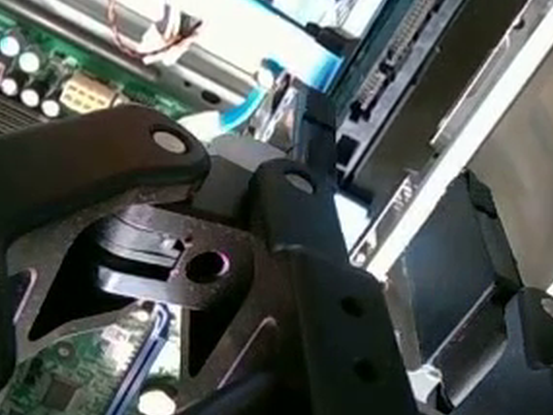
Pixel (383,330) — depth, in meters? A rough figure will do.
0.09 meters

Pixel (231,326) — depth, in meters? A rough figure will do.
0.11 meters

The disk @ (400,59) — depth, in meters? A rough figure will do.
0.18 meters

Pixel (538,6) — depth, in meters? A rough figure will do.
0.17 meters

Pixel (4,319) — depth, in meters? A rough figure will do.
0.07 meters

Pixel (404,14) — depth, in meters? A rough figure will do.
0.18 meters

